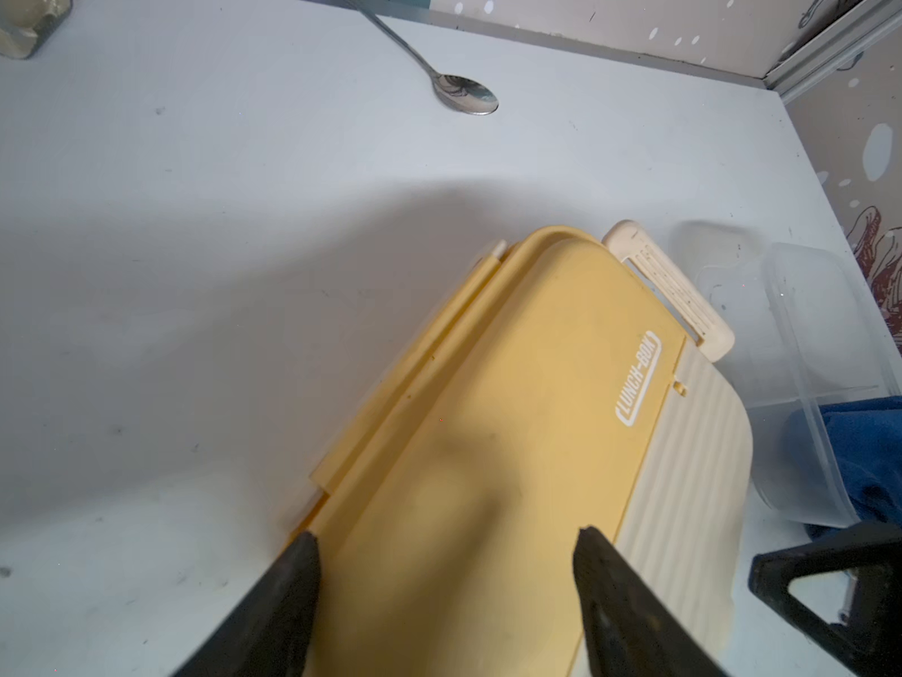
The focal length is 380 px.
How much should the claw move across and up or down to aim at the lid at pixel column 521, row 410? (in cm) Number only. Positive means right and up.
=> 2.5, 1.2
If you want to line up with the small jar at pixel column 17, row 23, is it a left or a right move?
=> left
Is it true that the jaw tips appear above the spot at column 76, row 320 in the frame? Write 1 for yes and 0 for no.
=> 0
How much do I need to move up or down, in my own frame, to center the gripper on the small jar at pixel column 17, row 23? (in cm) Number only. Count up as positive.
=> 12.4
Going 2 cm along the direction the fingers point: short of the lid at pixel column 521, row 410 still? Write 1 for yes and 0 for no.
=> 1
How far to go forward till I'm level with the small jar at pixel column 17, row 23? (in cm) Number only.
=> 13.6
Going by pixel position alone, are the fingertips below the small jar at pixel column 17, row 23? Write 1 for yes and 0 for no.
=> 1
